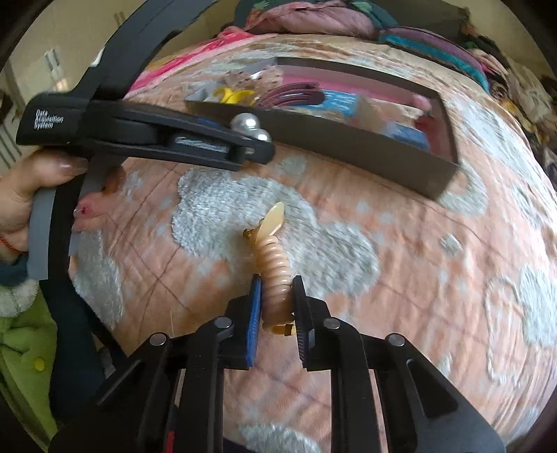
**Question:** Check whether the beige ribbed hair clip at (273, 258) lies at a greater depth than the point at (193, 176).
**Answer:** no

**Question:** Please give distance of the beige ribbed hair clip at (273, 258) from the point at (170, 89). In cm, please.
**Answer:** 49.2 centimetres

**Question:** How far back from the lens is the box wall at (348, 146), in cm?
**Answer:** 15.8 centimetres

